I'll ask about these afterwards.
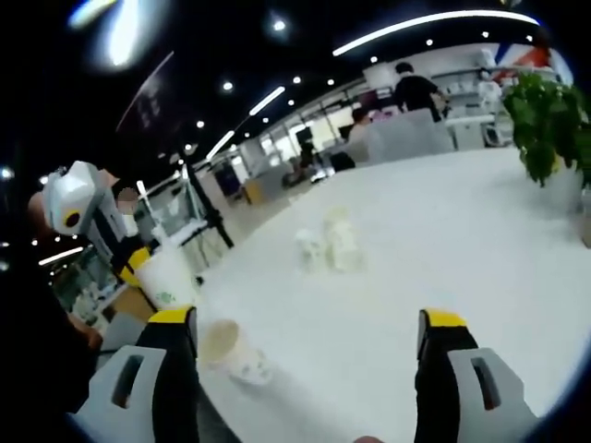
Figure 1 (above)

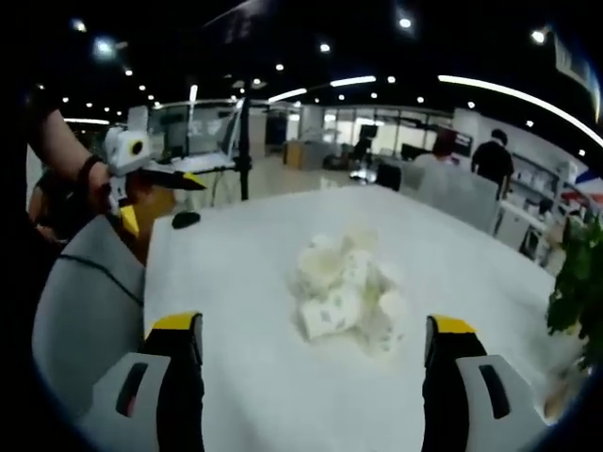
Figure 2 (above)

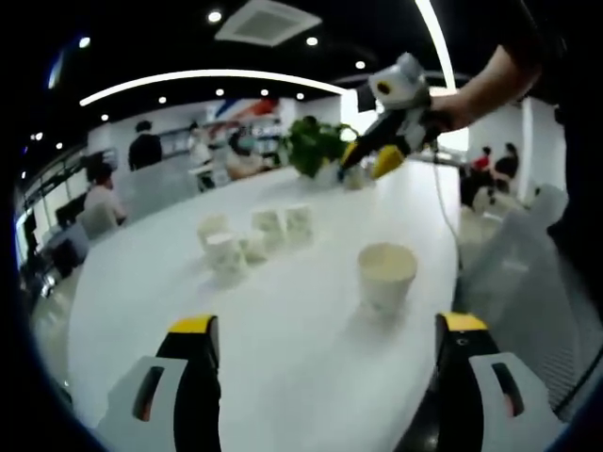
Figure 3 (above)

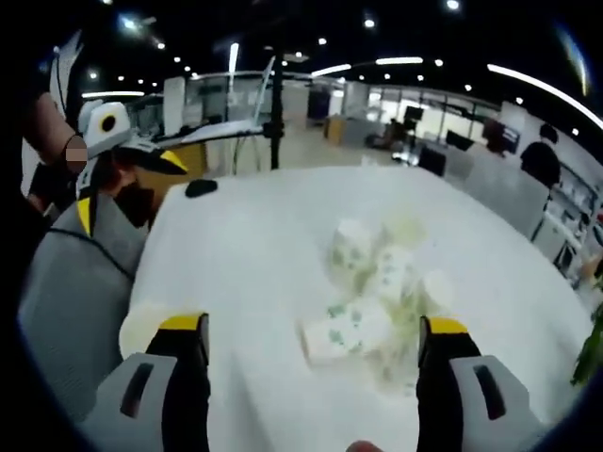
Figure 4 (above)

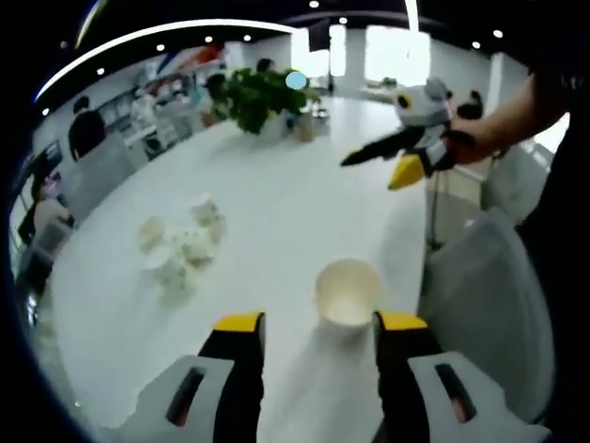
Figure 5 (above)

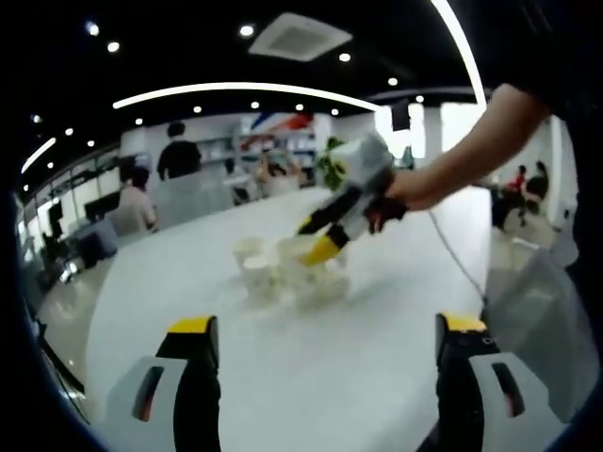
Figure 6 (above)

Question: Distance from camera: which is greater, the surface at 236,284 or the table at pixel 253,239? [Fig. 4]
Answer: table at pixel 253,239

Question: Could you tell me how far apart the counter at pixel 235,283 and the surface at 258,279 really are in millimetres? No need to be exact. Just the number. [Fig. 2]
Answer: 45

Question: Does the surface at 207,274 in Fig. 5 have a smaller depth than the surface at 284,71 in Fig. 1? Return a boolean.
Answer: true

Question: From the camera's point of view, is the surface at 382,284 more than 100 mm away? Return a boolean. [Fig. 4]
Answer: true

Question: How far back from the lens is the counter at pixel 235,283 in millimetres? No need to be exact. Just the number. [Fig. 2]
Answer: 350

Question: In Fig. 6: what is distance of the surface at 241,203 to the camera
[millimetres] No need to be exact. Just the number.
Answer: 2700

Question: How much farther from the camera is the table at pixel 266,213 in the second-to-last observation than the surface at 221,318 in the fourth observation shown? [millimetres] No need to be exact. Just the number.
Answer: 194

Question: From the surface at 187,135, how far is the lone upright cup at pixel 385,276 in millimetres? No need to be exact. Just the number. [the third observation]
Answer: 5173

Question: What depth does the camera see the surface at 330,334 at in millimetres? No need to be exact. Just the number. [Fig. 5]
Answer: 225

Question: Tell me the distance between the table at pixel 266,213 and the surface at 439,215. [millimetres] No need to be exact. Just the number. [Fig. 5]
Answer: 904

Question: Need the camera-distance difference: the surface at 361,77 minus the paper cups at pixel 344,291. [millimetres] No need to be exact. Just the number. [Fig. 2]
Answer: 3184

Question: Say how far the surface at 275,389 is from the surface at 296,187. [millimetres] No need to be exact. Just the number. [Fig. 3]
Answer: 822

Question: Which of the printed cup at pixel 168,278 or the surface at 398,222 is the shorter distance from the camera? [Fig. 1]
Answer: printed cup at pixel 168,278

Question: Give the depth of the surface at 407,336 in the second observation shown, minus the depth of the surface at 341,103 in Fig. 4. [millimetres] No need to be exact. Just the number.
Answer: -4541

